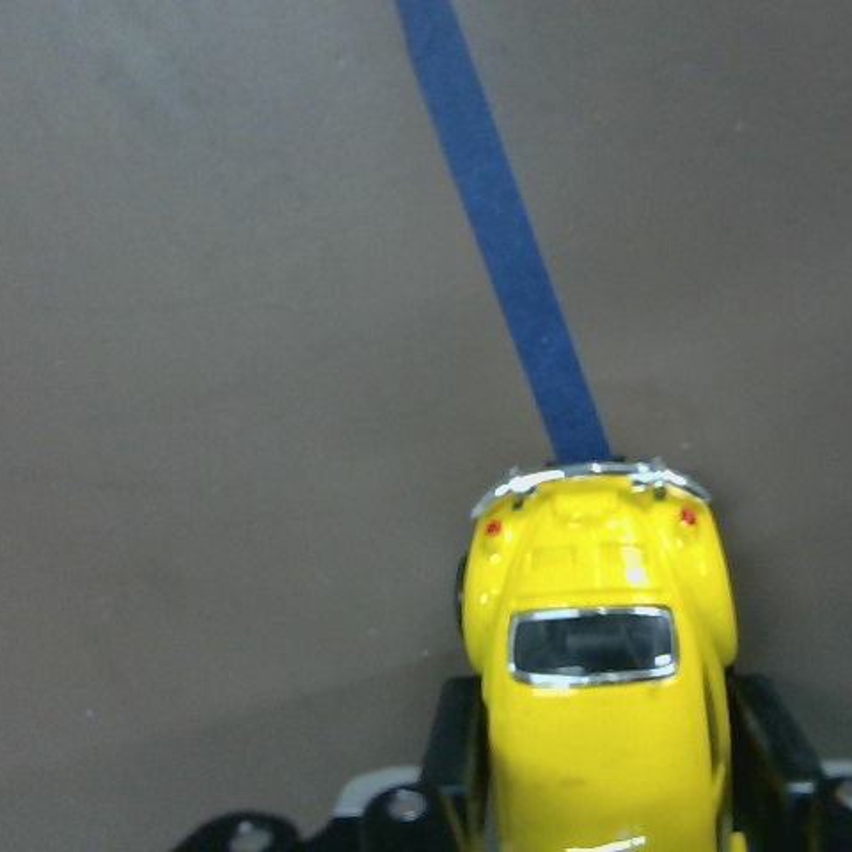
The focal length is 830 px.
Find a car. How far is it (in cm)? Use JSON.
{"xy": [599, 613], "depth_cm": 12.8}
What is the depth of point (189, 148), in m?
0.149
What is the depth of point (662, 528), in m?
0.139
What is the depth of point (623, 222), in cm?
14.3
